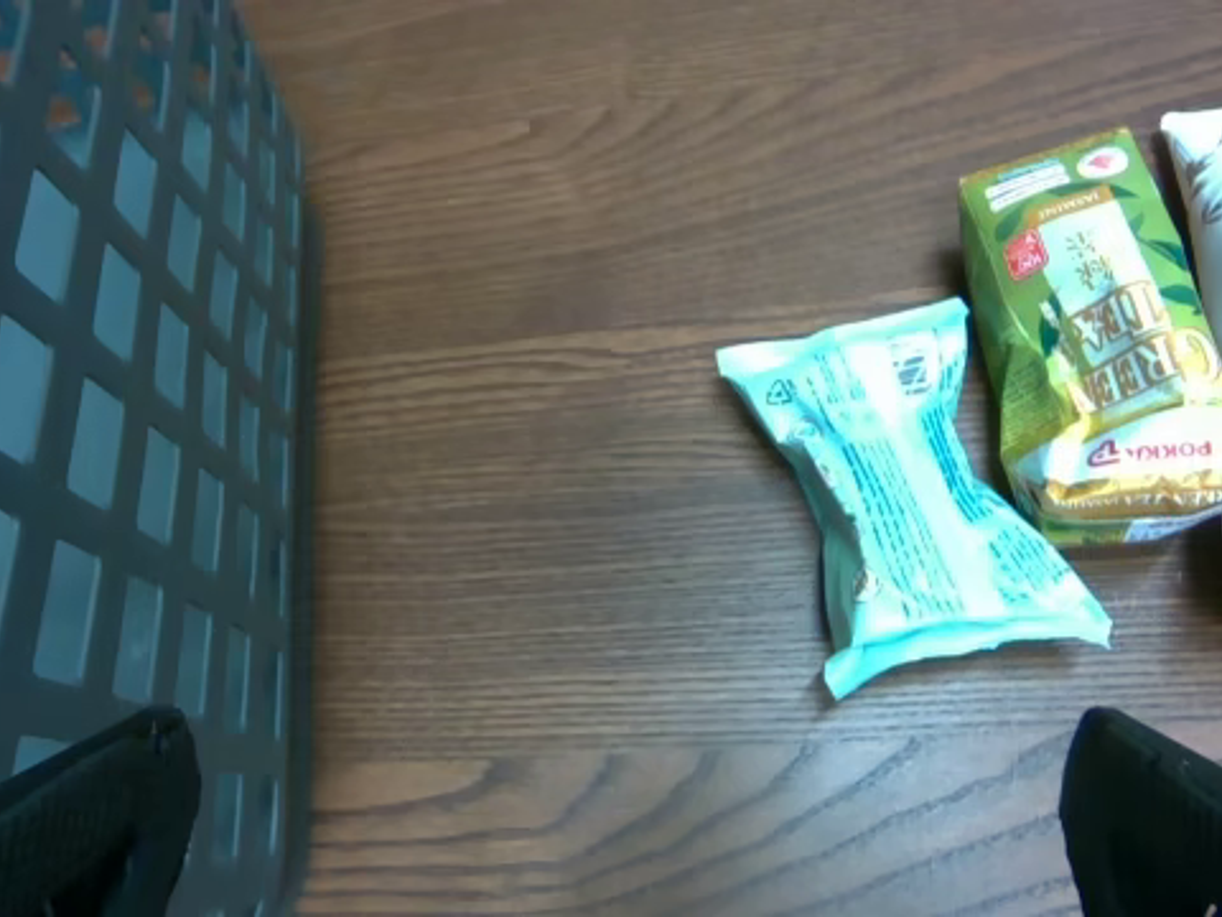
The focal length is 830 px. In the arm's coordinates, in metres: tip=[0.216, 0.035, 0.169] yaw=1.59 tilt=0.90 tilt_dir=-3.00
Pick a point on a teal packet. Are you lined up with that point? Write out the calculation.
Teal packet: at (953, 584)
Going straight down, the gripper lands at: (692, 812)
Error right in the image ≈ 0.078 m
Error up in the image ≈ 0.061 m
Image right, in the arm's axes = (cos(yaw), sin(yaw)) = (cos(1.59), sin(1.59)) = (-0.019, 1.000)
Image up, in the arm's axes = (-sin(yaw), cos(yaw)) = (-1.000, -0.019)
Move = error right × image right + error up × image up = 0.078 × (-0.019, 1.000) + 0.061 × (-1.000, -0.019) = (-0.062, 0.077) m
Target = tip + move = (0.216, 0.035) + (-0.062, 0.077) = (0.154, 0.112) m
Distance to move = √((-0.062)² + 0.077²) = 0.099 m
Lined up (within 0.02 m)? 0.099 ≥ 0.02, so no
